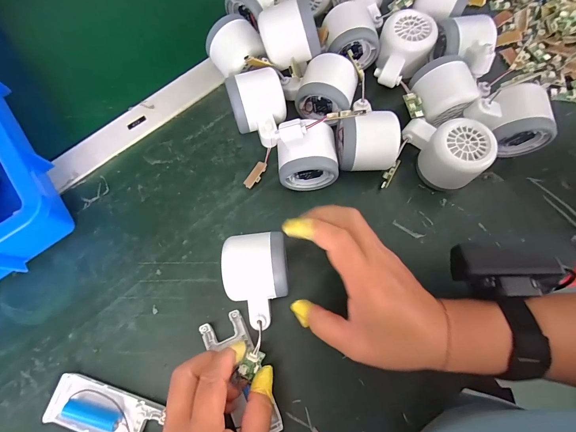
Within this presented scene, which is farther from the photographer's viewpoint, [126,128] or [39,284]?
[126,128]

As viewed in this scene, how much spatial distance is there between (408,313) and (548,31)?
39.9 cm

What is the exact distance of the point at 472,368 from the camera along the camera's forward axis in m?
0.215

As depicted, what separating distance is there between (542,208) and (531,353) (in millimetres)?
174

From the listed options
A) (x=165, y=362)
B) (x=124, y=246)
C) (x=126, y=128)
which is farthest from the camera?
(x=126, y=128)

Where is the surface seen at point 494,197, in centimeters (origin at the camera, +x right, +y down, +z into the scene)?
(21.9, -2.0, 31.5)

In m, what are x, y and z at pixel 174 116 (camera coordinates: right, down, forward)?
(-0.136, -0.119, 0.356)

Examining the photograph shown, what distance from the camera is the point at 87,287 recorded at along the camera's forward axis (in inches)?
11.87

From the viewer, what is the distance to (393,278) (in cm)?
22.2

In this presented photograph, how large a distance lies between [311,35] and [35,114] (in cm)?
50.1

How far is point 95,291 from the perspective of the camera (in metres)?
0.301

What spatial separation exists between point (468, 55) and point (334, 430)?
1.272 ft

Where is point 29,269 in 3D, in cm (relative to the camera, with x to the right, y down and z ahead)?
(-26.2, 5.4, 30.2)

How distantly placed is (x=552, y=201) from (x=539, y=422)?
218 millimetres

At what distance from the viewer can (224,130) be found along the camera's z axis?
0.350 m

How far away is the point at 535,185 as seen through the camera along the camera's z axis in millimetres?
317

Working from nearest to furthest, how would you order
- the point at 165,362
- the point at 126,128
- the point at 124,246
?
the point at 165,362
the point at 124,246
the point at 126,128

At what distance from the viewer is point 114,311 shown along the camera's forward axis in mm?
295

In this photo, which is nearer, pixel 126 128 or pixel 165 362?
pixel 165 362

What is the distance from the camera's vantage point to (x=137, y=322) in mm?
292

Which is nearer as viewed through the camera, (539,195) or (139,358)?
(139,358)

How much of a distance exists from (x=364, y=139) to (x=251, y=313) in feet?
0.618

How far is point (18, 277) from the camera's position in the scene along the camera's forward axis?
0.305 meters
